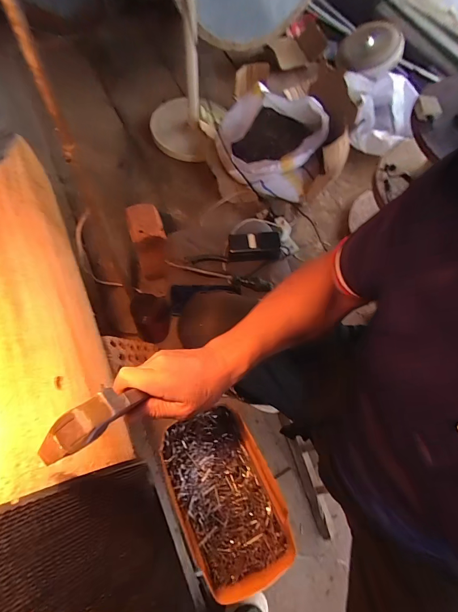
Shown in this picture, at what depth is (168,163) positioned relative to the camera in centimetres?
120.3

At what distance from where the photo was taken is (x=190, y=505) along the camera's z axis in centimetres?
42.4

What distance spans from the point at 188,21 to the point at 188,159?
0.409m

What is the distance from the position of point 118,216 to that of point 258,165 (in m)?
0.490

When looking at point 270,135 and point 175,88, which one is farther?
point 175,88

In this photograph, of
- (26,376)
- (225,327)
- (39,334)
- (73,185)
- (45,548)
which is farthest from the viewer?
(73,185)

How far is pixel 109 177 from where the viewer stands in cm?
117.7

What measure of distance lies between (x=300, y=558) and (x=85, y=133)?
1624 millimetres

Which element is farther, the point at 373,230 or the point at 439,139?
the point at 439,139

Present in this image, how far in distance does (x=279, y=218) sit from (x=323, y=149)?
240mm

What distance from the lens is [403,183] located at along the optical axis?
89.9 cm

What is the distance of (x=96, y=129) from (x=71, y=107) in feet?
0.371

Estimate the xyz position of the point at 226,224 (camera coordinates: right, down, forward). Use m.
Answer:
(-0.009, -0.300, 1.202)

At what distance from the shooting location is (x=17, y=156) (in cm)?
53.0

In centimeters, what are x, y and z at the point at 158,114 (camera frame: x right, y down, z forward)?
(-28.3, -76.8, 130.8)

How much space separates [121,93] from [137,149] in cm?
36.2

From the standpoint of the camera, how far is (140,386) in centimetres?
33.4

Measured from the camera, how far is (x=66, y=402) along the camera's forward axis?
1.135 ft

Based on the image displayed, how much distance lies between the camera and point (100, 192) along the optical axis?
1161 millimetres

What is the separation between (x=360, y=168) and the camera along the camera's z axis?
3.755 ft

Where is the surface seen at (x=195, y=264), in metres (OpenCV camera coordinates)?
(-0.080, -0.099, 0.789)

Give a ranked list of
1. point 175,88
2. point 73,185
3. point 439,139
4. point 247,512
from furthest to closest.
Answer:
point 175,88
point 73,185
point 439,139
point 247,512

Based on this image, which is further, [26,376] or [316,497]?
[316,497]
